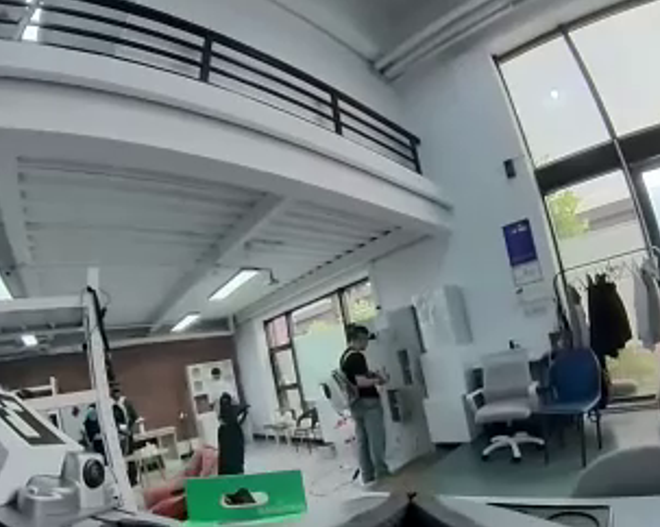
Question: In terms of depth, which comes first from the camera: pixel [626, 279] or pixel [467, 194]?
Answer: Pixel [626, 279]

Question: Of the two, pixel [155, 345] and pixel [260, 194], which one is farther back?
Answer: Pixel [155, 345]

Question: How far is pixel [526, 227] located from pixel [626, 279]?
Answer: Approximately 3.8 feet

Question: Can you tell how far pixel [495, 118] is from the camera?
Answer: Approximately 11.4 feet

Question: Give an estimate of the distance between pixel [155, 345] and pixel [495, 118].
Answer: Approximately 21.1 feet

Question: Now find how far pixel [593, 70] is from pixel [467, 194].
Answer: Approximately 7.1 feet

